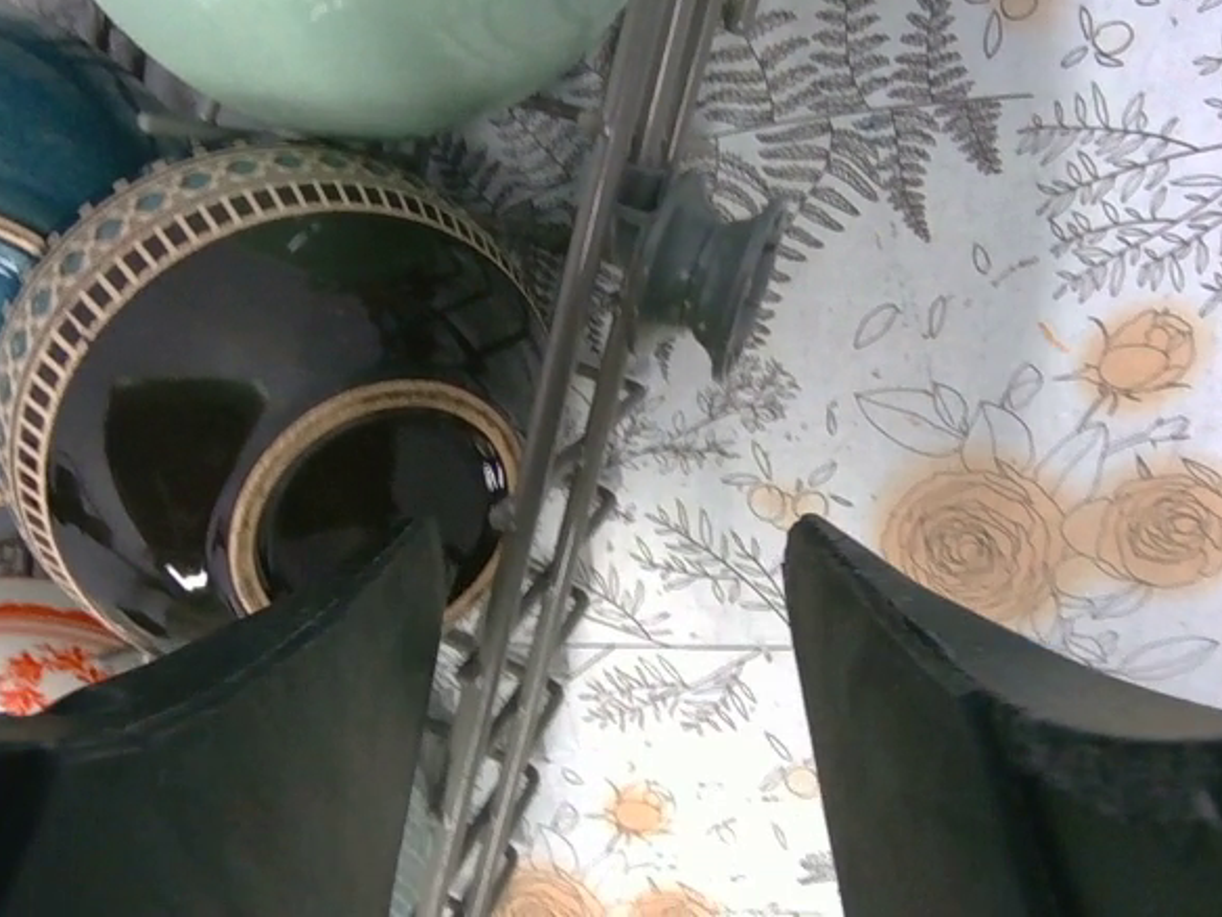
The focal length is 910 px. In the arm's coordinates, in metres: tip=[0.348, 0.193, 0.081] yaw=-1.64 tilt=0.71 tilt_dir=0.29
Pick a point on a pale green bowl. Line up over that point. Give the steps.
Pale green bowl: at (365, 26)
Spot straight below the gripper: (708, 433)
Gap right in the picture ≈ -0.039 m
Gap up in the picture ≈ 0.081 m
Picture right, in the arm's axes = (cos(yaw), sin(yaw)) = (cos(-1.64), sin(-1.64)) = (-0.069, -0.998)
Picture up, in the arm's axes = (-sin(yaw), cos(yaw)) = (0.998, -0.069)
Move = gap right × picture right + gap up × picture up = -0.039 × (-0.069, -0.998) + 0.081 × (0.998, -0.069) = (0.084, 0.033) m
Target = tip + move = (0.348, 0.193) + (0.084, 0.033) = (0.432, 0.226) m
Distance to move = √(0.084² + 0.033²) = 0.090 m
Lined up before moving (within 0.02 m)? 0.090 ≥ 0.02, so no
